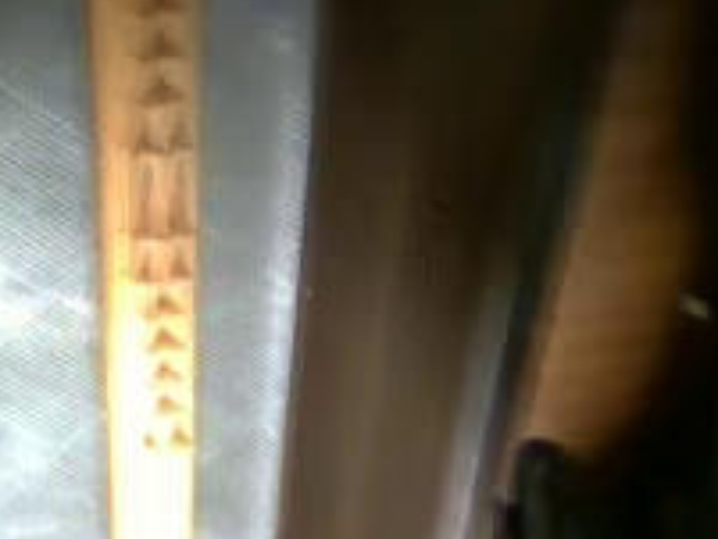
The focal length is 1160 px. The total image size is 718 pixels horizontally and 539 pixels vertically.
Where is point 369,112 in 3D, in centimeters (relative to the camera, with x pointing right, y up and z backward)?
(0.1, 1.2, -8.8)

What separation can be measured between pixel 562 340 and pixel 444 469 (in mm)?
17

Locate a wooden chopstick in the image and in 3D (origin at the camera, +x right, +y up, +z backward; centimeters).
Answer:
(144, 165), at (-1.6, 0.7, -8.2)

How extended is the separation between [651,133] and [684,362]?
2.7 cm

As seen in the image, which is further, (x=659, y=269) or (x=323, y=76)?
(x=659, y=269)

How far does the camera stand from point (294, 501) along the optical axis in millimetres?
111

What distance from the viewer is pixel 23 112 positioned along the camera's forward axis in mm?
79

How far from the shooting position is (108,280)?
0.088m

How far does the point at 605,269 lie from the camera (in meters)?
0.105

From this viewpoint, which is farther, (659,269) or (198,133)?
(659,269)

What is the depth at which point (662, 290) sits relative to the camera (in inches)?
4.27

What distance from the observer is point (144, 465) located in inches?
3.97

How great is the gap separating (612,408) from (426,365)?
21 millimetres

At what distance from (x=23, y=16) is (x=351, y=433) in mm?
51

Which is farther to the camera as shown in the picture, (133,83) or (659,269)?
(659,269)

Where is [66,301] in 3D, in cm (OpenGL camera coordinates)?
(-2.3, -0.3, -9.1)

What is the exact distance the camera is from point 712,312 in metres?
0.112

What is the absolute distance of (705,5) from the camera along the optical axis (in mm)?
91
